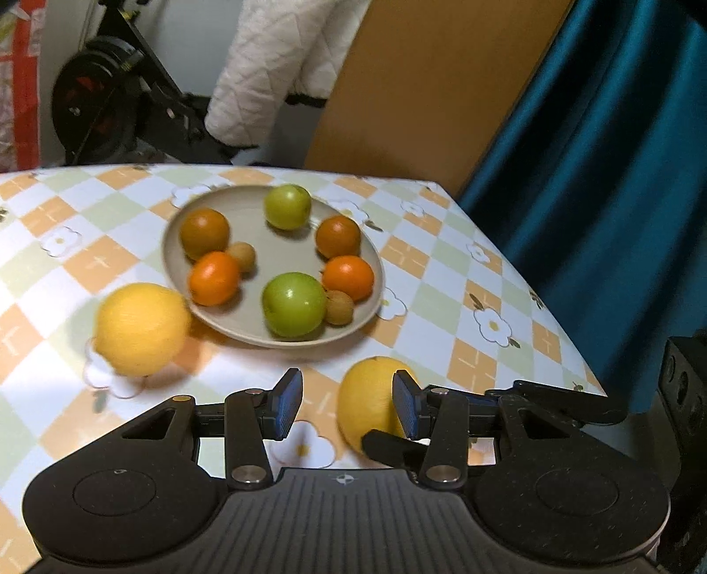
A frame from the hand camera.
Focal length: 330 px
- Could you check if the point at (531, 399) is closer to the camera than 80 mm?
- no
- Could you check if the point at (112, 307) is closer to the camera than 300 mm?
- yes
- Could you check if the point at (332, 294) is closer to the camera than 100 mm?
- no
